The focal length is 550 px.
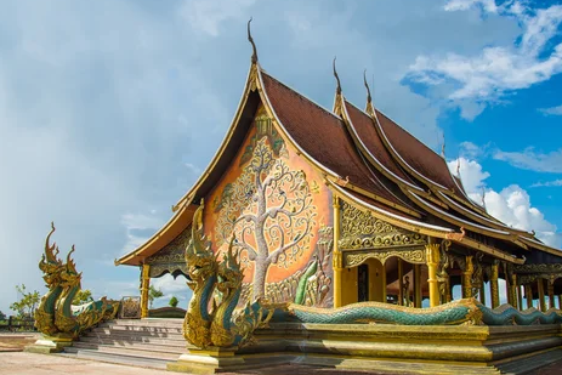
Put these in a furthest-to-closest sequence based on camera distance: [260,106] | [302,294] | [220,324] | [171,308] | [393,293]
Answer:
[393,293] → [171,308] → [260,106] → [302,294] → [220,324]

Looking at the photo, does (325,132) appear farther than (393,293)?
No

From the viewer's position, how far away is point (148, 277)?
1396 cm

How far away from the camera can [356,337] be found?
8690mm

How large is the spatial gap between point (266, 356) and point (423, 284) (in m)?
11.5

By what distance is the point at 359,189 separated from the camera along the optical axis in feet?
36.5

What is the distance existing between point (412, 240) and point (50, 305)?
732cm

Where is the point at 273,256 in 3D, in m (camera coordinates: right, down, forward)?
(-0.15, 1.45, 11.60)

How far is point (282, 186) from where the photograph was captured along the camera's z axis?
12.1m

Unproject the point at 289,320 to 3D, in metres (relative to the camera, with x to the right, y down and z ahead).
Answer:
(0.15, 2.29, 9.54)

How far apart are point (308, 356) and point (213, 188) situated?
5.40 metres

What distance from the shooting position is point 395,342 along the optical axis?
825cm

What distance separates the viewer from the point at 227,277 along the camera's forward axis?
8.28 meters

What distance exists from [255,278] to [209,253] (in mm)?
3645

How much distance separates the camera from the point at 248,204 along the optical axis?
41.0 ft

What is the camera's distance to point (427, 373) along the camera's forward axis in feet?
24.8

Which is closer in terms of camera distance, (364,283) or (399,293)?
(364,283)

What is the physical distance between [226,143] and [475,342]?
24.0 ft

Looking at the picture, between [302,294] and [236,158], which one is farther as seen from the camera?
[236,158]

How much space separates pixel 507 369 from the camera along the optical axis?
24.9 feet

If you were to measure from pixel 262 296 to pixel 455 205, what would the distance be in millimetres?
6267

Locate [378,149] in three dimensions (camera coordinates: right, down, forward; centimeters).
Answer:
(275, -106, 1548)

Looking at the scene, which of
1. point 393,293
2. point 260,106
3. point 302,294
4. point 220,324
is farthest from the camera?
point 393,293
